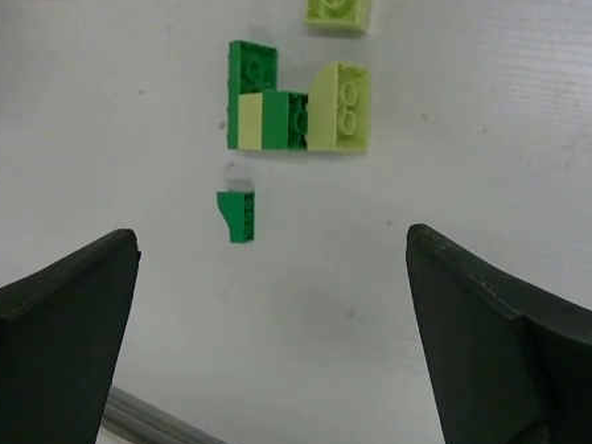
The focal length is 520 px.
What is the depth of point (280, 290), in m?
0.328
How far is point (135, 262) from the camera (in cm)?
14.9
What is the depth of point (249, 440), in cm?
34.0
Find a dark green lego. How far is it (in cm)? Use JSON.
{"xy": [284, 107], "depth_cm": 27.7}
